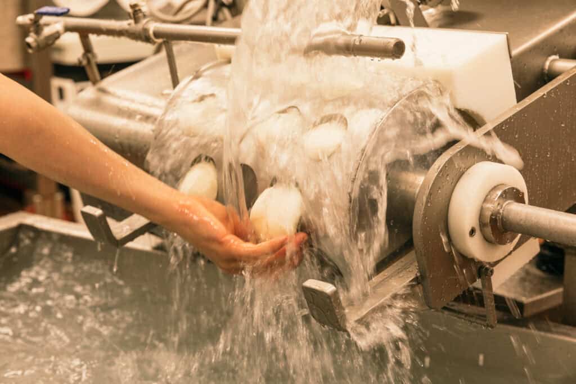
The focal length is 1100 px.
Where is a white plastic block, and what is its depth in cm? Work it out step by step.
Position in the image: (457, 66)
Edges: (373, 28), (514, 92)
Size in the image = √((514 - 373)² + (92 - 28)²) = 155 px
True size ≈ 18.3 cm
Depth = focal length × true size / size in the image = 1100 × 18.3 / 155 = 129.9 cm
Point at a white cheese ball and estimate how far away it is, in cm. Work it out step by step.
Position in the image: (277, 212)
Edges: (258, 239), (295, 188)
Size in the image = √((295 - 258)² + (239 - 188)²) = 63 px
True size ≈ 7.3 cm
Depth = focal length × true size / size in the image = 1100 × 7.3 / 63 = 127.5 cm
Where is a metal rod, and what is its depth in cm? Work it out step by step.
Position in the image: (217, 34)
Edges: (19, 20), (402, 49)
Size in the image = √((402 - 19)² + (49 - 20)²) = 384 px
True size ≈ 53.0 cm
Depth = focal length × true size / size in the image = 1100 × 53.0 / 384 = 151.8 cm
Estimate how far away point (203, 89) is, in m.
1.480
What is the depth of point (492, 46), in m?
1.285
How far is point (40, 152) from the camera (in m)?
1.342
